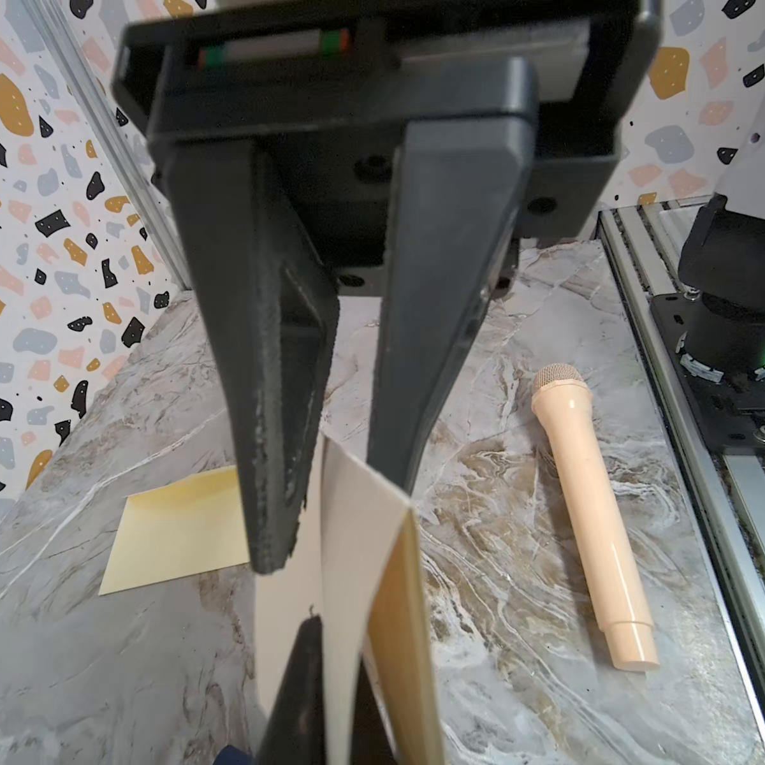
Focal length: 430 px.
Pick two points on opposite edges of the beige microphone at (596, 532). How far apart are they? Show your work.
Real size ≈ 22.6 cm
Edges: (551, 365), (634, 670)
Apparent size = sqrt((634 - 551)^2 + (670 - 365)^2) = 316 px
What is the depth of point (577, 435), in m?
0.352
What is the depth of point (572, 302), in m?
0.514
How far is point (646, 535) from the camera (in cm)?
31.9
